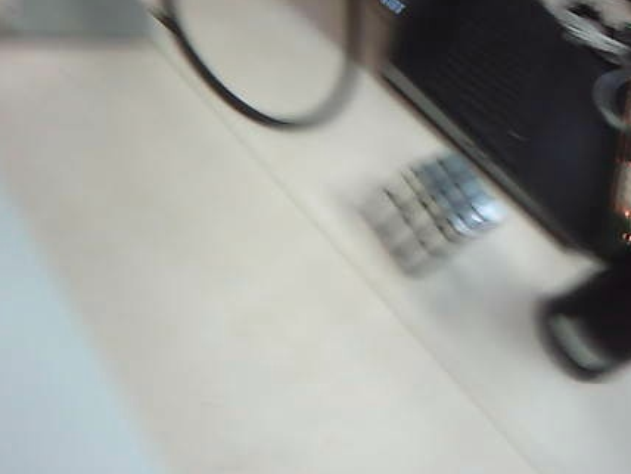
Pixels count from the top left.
Estimate how far from the lens the spot at (602, 446) is. In cm, please. Roughly is fine. Tell me briefly. -> 47 centimetres from the camera.
Depth of the spot at (336, 33) from the viewer? In cm, please. Roughly is fine. Tell me briefly. -> About 55 centimetres from the camera.
camera to the spot at (193, 158) distance pls
In cm, please. Roughly is fine. Tell me briefly. -> That's 40 centimetres.
How far into the scene is the spot at (522, 133), counting from the camera? In cm, please. Roughly is fine. Tell me briefly. -> I'd estimate 61 centimetres.
How far is the spot at (218, 375) from where the picture was taken? In cm, please. Roughly is fine. Tell me briefly. -> About 34 centimetres from the camera.
The spot at (9, 42) — depth? In cm, please. Roughly is fine. Tell me briefly. -> Estimated at 37 centimetres.
